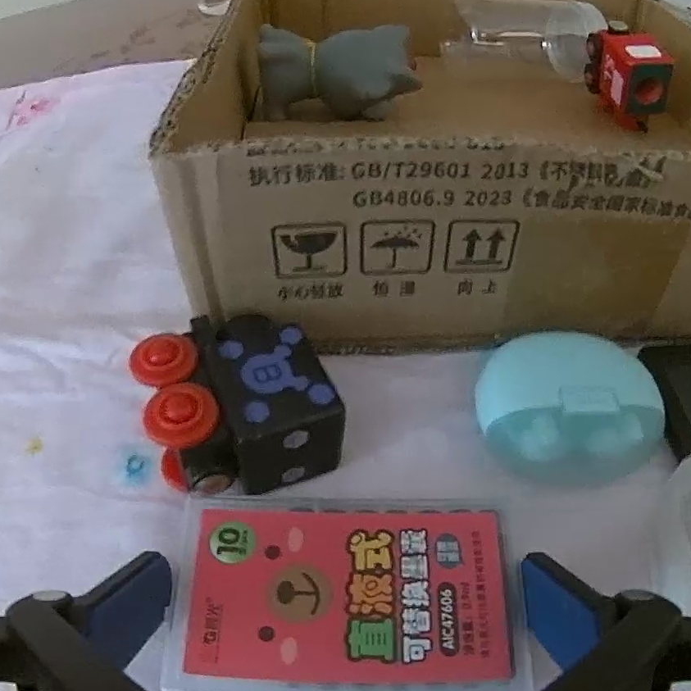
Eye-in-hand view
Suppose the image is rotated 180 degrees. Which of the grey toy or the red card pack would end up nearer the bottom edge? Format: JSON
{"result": "the grey toy"}
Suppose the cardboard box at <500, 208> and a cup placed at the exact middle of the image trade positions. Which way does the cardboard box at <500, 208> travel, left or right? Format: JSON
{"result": "left"}
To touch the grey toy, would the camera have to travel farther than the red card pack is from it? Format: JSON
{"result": "yes"}
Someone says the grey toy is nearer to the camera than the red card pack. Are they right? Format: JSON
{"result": "no"}
